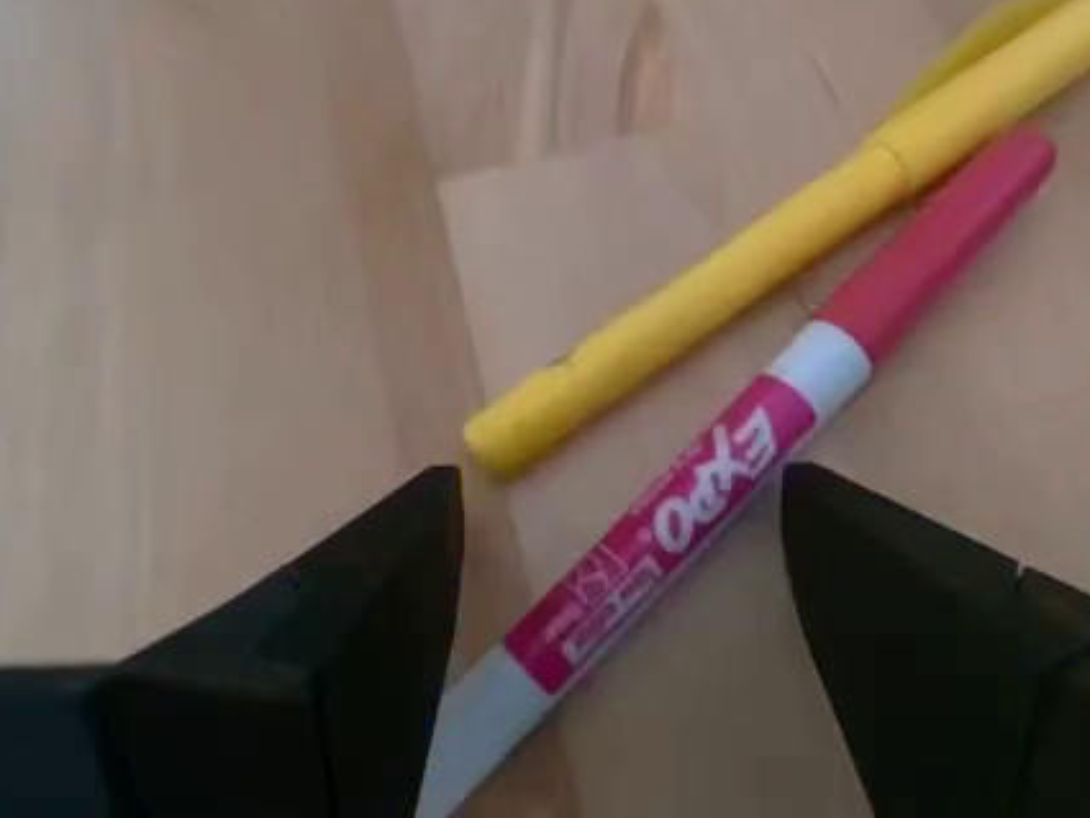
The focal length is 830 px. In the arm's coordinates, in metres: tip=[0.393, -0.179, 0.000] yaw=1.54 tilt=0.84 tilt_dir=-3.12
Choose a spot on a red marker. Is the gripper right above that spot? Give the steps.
Red marker: pixel (696, 501)
Going straight down, the gripper lands at: (630, 508)
Error right in the picture ~ 0.009 m
Error up in the picture ~ -0.001 m
Picture right, in the arm's axes = (cos(yaw), sin(yaw)) = (cos(1.54), sin(1.54)) = (0.031, 1.000)
Picture up, in the arm's axes = (-sin(yaw), cos(yaw)) = (-1.000, 0.031)
Move = error right * picture right + error up * picture up = 0.009 * (0.031, 1.000) + (-0.001) * (-1.000, 0.031) = (0.001, 0.009) m
Target = tip + move = (0.393, -0.179) + (0.001, 0.009) = (0.394, -0.170) m
Length of the move = sqrt(0.001**2 + 0.009**2) = 0.009 m
Lined up (within 0.02 m)? 0.009 < 0.02, so yes
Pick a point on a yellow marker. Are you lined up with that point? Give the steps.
Yellow marker: pixel (829, 201)
Going straight down, the gripper lands at: (630, 508)
Error right in the picture ~ 0.033 m
Error up in the picture ~ 0.045 m
Picture right, in the arm's axes = (cos(yaw), sin(yaw)) = (cos(1.54), sin(1.54)) = (0.031, 1.000)
Picture up, in the arm's axes = (-sin(yaw), cos(yaw)) = (-1.000, 0.031)
Move = error right * picture right + error up * picture up = 0.033 * (0.031, 1.000) + 0.045 * (-1.000, 0.031) = (-0.044, 0.034) m
Target = tip + move = (0.393, -0.179) + (-0.044, 0.034) = (0.349, -0.145) m
Length of the move = sqrt((-0.044)**2 + 0.034**2) = 0.056 m
Lined up (within 0.02 m)? 0.056 >= 0.02, so no
